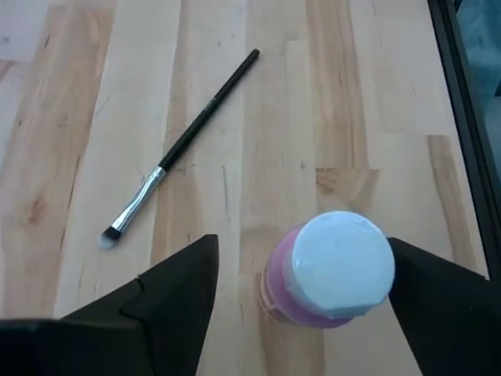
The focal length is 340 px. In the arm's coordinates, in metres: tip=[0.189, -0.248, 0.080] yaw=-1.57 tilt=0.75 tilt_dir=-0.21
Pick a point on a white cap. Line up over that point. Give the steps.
White cap: pixel (340, 267)
Spot straight below the gripper: (301, 250)
Offset right in the picture: about 0.002 m
Offset up in the picture: about -0.010 m
Picture right, in the arm's axes = (cos(yaw), sin(yaw)) = (cos(-1.57), sin(-1.57)) = (0.001, -1.000)
Picture up, in the arm's axes = (-sin(yaw), cos(yaw)) = (1.000, 0.001)
Move = offset right * picture right + offset up * picture up = 0.002 * (0.001, -1.000) + (-0.010) * (1.000, 0.001) = (-0.010, -0.002) m
New position = tip + move = (0.189, -0.248) + (-0.010, -0.002) = (0.179, -0.250) m
Distance to move = sqrt((-0.010)^2 + (-0.002)^2) = 0.010 m
Already lined up (within 0.02 m)? 0.010 < 0.02, so yes
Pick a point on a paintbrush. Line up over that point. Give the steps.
Paintbrush: pixel (113, 234)
Spot straight below the gripper: (301, 250)
Offset right in the picture: about -0.079 m
Offset up in the picture: about 0.021 m
Picture right, in the arm's axes = (cos(yaw), sin(yaw)) = (cos(-1.57), sin(-1.57)) = (0.001, -1.000)
Picture up, in the arm's axes = (-sin(yaw), cos(yaw)) = (1.000, 0.001)
Move = offset right * picture right + offset up * picture up = -0.079 * (0.001, -1.000) + 0.021 * (1.000, 0.001) = (0.021, 0.079) m
New position = tip + move = (0.189, -0.248) + (0.021, 0.079) = (0.210, -0.169) m
Distance to move = sqrt(0.021^2 + 0.079^2) = 0.082 m
Already lined up (within 0.02 m)? 0.082 >= 0.02, so no
